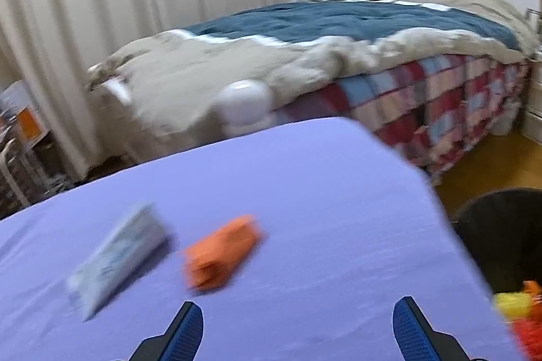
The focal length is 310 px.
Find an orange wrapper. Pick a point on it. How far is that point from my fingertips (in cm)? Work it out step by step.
Where the fingertips would meet: at (296, 306), depth: about 13.1 cm
Orange wrapper: at (222, 258), depth: about 17.5 cm
Ahead = object depth - fingertip depth = 17.5 - 13.1 = 4.4 cm
Right of the fingertips: about -4.2 cm
Down from the fingertips: about -1.6 cm
Total distance = sqrt(ahead^2 + right^2 + down^2) = sqrt(4.4^2 + (-4.2)^2 + (-1.6)^2) = 6.3 cm
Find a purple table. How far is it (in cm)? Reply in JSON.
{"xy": [319, 200], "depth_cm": 22.3}
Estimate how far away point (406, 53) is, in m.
0.527
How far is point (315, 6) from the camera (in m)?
1.181
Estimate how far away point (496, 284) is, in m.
0.328
